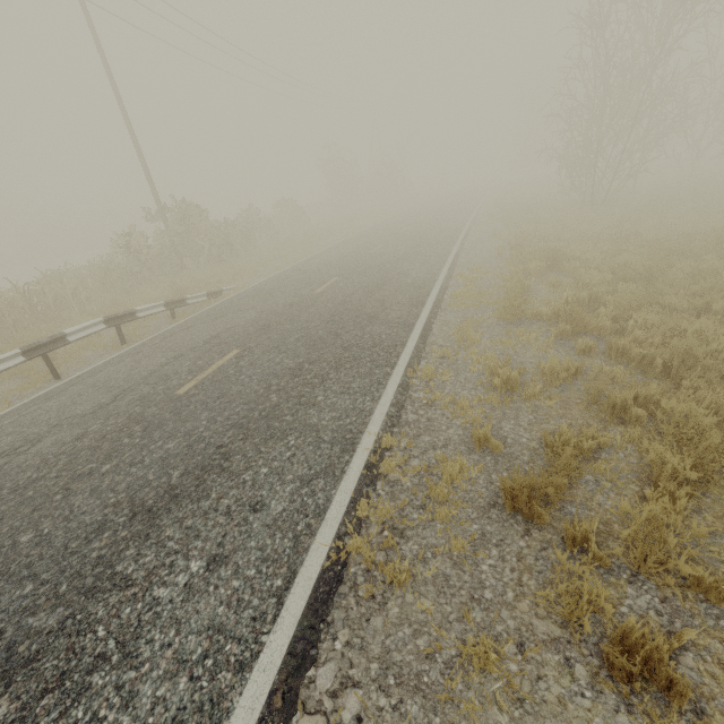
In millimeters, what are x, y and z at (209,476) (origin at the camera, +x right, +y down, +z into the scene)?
(-1813, 1368, 4312)

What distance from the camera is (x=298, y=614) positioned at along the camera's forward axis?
113 inches

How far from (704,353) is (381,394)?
4735mm

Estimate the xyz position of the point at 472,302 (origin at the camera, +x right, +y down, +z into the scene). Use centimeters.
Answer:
(282, -152, 927)

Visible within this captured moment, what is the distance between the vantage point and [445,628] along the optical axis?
277 cm

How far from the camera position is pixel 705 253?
1002cm

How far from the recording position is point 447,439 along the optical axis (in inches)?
185

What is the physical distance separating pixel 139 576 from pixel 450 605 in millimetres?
2737

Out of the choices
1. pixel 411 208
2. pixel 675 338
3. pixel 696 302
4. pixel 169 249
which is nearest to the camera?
pixel 675 338

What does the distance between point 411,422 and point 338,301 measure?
571 cm

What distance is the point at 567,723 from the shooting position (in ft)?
7.29

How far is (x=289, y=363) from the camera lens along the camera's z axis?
22.4 ft

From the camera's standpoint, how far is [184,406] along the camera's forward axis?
19.2 feet

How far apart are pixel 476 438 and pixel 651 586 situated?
1961mm

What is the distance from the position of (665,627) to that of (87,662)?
4.22 m

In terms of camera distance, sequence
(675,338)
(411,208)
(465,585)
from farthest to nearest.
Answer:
(411,208) → (675,338) → (465,585)

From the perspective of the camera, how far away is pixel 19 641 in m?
2.86

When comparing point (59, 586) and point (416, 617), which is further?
point (59, 586)

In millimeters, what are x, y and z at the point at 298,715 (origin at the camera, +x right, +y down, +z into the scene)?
(-425, 2348, 2404)

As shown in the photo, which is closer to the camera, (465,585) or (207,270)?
(465,585)

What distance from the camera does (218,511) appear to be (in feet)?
12.6

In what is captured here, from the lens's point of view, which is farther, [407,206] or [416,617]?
[407,206]

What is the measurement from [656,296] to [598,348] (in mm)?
2465
